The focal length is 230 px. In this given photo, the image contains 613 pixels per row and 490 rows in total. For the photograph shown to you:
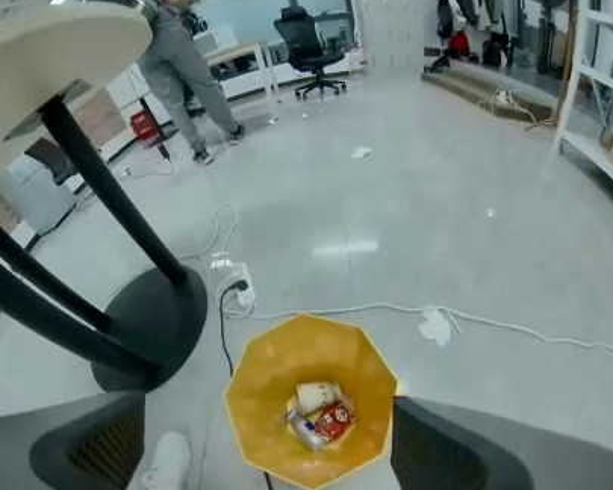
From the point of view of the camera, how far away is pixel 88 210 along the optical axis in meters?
1.799

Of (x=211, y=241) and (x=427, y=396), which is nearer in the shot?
(x=427, y=396)

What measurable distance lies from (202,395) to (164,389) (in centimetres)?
13.8

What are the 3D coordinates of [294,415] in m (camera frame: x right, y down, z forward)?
(-0.015, 0.367, 0.413)

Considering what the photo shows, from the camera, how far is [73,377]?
20.56 inches

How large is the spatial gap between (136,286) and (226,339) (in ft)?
1.841

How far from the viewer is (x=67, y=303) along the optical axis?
1.781 feet

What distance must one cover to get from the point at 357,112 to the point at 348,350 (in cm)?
206.5

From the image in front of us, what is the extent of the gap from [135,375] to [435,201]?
1.240 meters

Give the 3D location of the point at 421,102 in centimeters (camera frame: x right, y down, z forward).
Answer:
(110.3, -136.9, 200.3)

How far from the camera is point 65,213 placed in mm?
1927

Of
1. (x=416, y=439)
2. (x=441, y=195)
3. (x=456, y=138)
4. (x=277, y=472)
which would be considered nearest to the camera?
(x=416, y=439)

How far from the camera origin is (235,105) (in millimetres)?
3355

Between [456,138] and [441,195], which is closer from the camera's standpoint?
[441,195]

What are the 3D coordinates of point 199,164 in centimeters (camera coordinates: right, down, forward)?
(-84.2, -68.3, 172.3)

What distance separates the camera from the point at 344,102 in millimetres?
2237

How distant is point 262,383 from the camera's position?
34.6 cm

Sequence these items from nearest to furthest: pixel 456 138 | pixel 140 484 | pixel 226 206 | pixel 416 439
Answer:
1. pixel 416 439
2. pixel 140 484
3. pixel 226 206
4. pixel 456 138

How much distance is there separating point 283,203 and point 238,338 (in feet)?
2.146

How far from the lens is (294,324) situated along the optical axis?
0.333 m

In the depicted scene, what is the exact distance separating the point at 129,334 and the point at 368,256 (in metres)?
0.909

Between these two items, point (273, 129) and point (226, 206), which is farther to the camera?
point (273, 129)

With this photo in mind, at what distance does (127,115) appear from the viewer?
3.616 m
